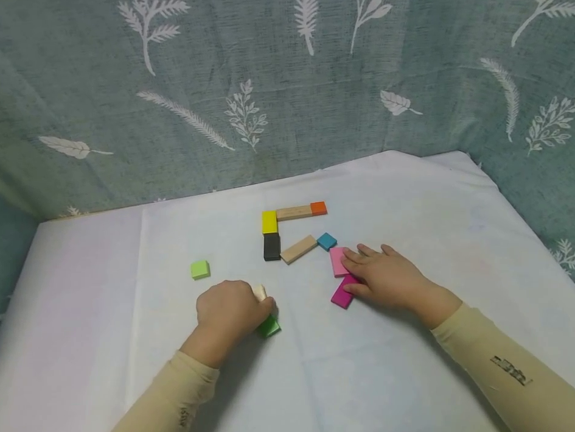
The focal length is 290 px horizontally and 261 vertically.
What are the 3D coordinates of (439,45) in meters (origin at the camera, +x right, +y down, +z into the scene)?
(0.270, -0.335, 0.509)

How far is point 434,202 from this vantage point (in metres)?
0.60

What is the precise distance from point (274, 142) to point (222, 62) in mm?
188

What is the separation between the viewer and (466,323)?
0.36 m

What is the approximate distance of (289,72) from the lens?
1.699 feet

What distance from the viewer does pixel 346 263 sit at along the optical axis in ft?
1.72

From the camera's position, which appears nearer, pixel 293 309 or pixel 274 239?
pixel 293 309

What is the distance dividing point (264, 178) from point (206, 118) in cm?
18.8

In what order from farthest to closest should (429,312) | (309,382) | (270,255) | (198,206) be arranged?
(198,206) > (270,255) > (309,382) > (429,312)

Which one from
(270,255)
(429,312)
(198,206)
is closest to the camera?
(429,312)

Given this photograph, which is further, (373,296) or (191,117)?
(191,117)

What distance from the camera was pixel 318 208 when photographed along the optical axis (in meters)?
0.62

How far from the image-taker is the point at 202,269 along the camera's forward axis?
0.56 meters

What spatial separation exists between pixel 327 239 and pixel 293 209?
0.11 m

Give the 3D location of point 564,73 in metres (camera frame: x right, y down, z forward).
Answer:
(0.437, -0.250, 0.439)

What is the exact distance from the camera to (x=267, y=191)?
0.67m

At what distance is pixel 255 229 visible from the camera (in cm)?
60.1

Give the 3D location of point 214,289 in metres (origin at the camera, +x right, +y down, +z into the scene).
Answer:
(-0.108, 0.122, 0.450)

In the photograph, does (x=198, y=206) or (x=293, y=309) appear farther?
(x=198, y=206)

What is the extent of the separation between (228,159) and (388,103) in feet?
1.15

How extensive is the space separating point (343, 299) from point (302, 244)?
14.0 centimetres

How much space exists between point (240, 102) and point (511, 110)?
52.0 centimetres

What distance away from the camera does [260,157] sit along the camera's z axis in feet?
2.09
